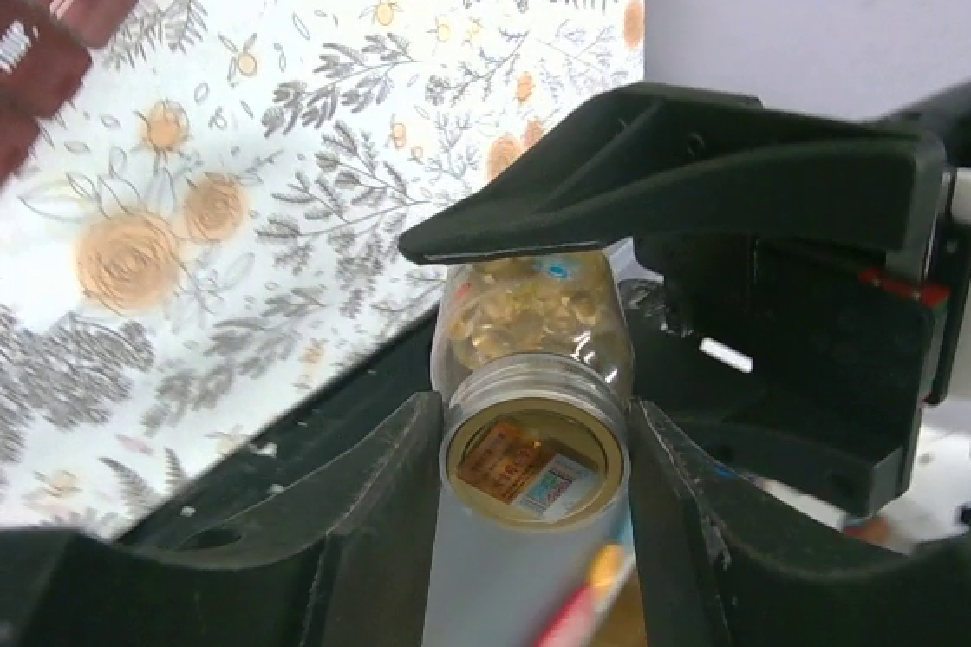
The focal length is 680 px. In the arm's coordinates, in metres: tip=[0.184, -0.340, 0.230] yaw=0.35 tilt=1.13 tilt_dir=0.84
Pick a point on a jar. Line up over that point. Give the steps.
Jar: at (533, 346)
Spot straight below the gripper: (24, 264)
Gap right in the picture ≈ 0.004 m
Gap up in the picture ≈ 0.014 m, after correcting for the viewing angle (in raw pixels, the point is below the landing spot)
Picture right, in the arm's axes = (cos(yaw), sin(yaw)) = (cos(0.35), sin(0.35)) = (0.939, 0.343)
Picture up, in the arm's axes = (-sin(yaw), cos(yaw)) = (-0.343, 0.939)
Move = gap right * picture right + gap up * picture up = 0.004 * (0.939, 0.343) + 0.014 * (-0.343, 0.939) = (-0.001, 0.015) m
Goal = tip + move = (0.184, -0.340) + (-0.001, 0.015) = (0.183, -0.325) m
Distance to move = sqrt((-0.001)^2 + 0.015^2) = 0.015 m
Already lined up (within 0.02 m)? 0.015 < 0.02, so yes
